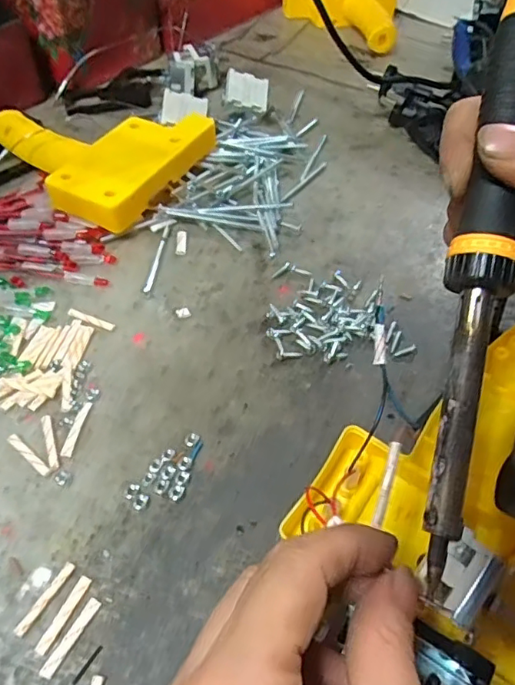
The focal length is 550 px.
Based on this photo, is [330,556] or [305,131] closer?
[330,556]

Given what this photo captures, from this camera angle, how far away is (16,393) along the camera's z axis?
0.288 meters

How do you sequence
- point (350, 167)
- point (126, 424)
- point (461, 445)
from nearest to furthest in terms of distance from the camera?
point (461, 445) < point (126, 424) < point (350, 167)

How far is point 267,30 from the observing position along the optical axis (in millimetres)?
630

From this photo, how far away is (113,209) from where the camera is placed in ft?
1.177

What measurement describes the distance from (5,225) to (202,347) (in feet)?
0.517

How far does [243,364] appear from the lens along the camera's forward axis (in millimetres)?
308

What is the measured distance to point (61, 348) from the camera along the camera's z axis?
309 mm

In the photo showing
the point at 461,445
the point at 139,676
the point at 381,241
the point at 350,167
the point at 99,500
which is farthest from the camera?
the point at 350,167

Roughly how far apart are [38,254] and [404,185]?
27.6cm

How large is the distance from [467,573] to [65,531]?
16.7cm

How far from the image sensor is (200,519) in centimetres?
24.8

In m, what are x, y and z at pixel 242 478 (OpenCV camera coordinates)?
(-0.007, 0.065, 0.261)

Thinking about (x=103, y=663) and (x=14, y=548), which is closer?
(x=103, y=663)

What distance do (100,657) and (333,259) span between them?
26.2 cm

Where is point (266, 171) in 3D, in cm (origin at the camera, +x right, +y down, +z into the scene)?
(0.7, -13.2, 41.9)

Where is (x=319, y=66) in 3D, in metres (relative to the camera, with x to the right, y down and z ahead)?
(0.066, -0.295, 0.578)

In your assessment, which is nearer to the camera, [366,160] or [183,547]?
[183,547]

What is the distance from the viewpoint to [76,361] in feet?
0.998

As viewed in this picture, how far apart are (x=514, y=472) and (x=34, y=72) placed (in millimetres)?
494

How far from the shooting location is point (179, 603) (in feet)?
0.736

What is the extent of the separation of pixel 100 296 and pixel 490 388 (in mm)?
230

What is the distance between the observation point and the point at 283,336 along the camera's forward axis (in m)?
0.320
